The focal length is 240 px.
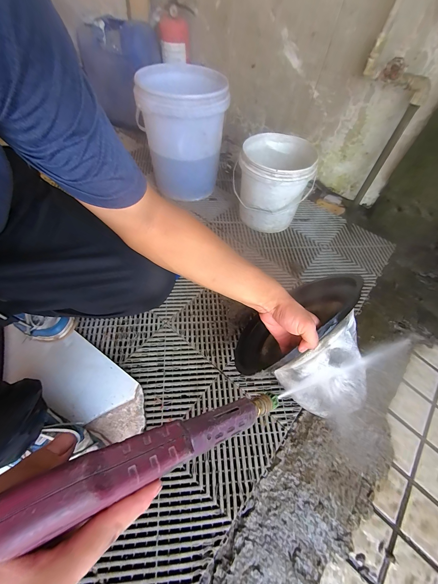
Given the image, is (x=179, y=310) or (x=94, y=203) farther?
(x=179, y=310)

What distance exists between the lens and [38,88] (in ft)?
0.62

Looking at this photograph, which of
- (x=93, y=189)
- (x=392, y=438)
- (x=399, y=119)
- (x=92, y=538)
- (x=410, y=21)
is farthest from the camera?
(x=399, y=119)

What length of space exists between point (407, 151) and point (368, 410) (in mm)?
864

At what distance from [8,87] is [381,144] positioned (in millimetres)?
1105

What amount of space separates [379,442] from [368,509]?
5.65 inches

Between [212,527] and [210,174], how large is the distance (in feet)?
3.30

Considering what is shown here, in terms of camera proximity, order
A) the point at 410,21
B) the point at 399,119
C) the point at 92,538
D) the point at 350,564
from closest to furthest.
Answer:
the point at 92,538
the point at 350,564
the point at 410,21
the point at 399,119

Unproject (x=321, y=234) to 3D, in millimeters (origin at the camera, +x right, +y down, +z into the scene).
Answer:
(394, -222, 932)

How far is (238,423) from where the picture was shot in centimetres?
25.8

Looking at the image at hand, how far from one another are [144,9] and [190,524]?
1.83 m

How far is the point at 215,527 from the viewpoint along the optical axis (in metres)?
0.46

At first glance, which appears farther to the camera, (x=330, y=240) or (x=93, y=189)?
(x=330, y=240)

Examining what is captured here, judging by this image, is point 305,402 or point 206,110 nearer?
point 305,402

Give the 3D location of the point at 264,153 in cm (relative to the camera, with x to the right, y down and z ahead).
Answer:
(16.6, -50.9, 89.2)

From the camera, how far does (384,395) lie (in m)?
0.65

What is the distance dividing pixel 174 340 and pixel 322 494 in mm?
474

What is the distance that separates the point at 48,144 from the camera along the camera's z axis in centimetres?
21.8

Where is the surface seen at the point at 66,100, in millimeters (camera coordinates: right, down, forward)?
(-130, -163, 207)

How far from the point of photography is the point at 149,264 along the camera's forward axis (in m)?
0.38

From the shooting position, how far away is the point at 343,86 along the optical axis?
0.86 m

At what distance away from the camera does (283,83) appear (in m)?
0.97

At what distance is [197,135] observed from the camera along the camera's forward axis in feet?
2.51
